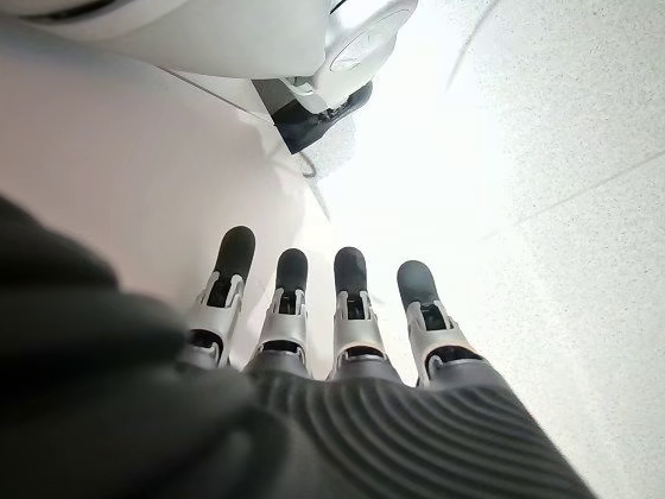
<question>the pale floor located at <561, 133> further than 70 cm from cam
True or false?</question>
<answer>False</answer>
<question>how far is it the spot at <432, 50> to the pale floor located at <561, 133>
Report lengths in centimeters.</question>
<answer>Approximately 21 cm</answer>
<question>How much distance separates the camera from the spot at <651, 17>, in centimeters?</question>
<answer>Approximately 51 cm</answer>
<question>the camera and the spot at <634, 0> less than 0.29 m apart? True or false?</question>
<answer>False</answer>
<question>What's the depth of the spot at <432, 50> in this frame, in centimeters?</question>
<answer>Approximately 53 cm</answer>
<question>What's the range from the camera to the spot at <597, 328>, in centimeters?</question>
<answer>Approximately 61 cm</answer>
